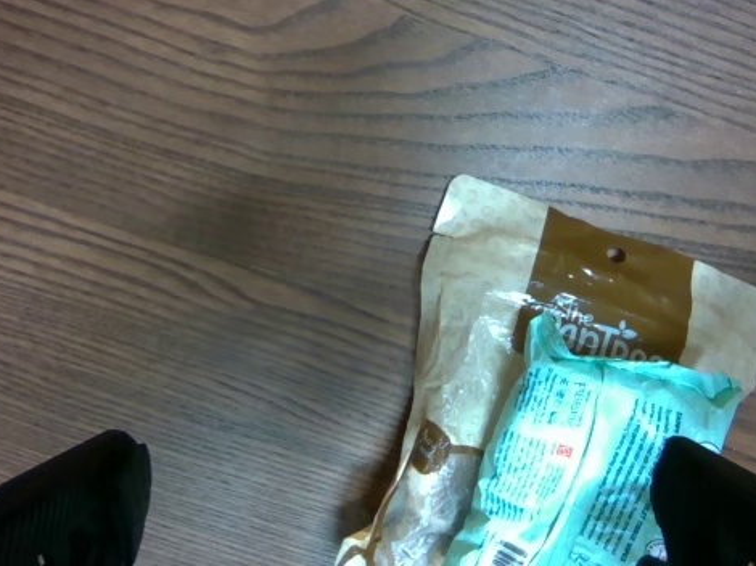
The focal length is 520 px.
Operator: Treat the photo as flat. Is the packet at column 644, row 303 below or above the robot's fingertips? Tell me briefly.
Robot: In the photo, the packet at column 644, row 303 is above the robot's fingertips.
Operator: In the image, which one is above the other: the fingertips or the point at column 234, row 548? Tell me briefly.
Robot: The fingertips appear above the point at column 234, row 548 in the image.
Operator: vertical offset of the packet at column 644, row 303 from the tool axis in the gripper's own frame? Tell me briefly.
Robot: Shift 3.1 centimeters down.
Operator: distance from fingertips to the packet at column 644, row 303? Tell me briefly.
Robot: That's about 15.9 centimeters.
